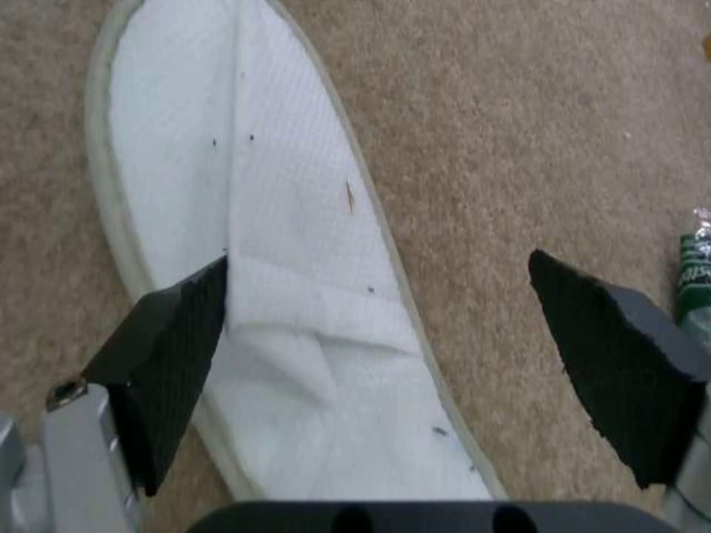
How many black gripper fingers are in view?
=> Two.
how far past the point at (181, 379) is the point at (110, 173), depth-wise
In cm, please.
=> 4.6 cm
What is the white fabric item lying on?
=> A beige-brown carpet.
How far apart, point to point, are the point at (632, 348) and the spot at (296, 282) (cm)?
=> 10.4 cm
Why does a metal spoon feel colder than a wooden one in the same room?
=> Metal conducts heat away from your hand faster than wood does.
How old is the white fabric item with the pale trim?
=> Can't tell from the photo.
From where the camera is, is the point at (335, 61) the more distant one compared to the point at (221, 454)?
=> yes
